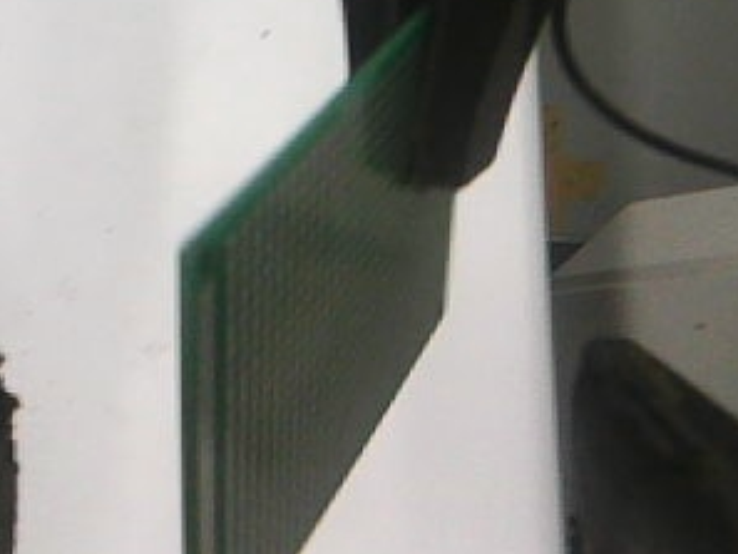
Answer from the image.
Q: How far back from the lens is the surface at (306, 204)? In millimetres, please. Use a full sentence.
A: The surface at (306, 204) is at a depth of 121 millimetres.
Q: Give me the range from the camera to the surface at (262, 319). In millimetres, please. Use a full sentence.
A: From the viewpoint of this photo, the surface at (262, 319) is 118 millimetres away.
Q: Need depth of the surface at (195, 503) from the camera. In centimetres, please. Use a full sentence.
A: The surface at (195, 503) has a depth from the camera of 11.6 centimetres.
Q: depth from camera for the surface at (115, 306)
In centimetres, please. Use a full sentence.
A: The distance between the lens and the surface at (115, 306) is 32.8 centimetres.
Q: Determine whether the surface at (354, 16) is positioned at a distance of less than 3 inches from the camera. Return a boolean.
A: false
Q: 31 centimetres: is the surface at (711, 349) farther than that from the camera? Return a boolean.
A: true
